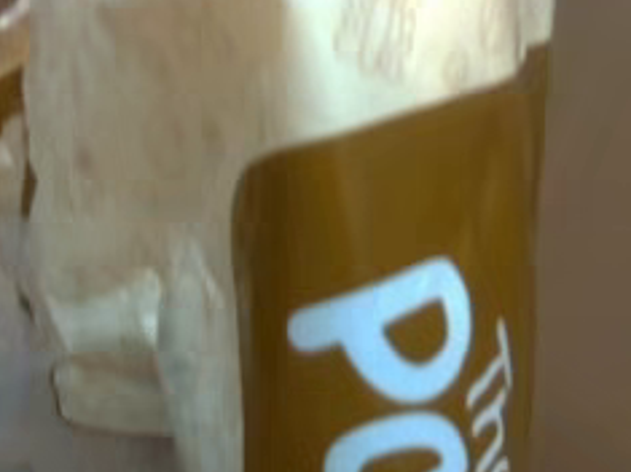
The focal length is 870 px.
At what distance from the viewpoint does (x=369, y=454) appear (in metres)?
0.060

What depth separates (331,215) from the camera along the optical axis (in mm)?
58

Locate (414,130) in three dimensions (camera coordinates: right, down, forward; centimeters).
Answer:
(0.7, -0.7, 5.9)

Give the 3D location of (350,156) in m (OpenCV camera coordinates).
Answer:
(0.002, -0.005, 0.058)

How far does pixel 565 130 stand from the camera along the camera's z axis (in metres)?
0.350

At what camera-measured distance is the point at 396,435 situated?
6.0 cm

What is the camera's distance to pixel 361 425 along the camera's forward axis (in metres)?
0.060

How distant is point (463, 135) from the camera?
61 millimetres

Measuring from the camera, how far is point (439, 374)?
6.1 centimetres

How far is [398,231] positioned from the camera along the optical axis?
0.059 meters

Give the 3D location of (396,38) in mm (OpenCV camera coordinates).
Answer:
(6, -13, 59)

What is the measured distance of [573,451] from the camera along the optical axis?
39.9 centimetres
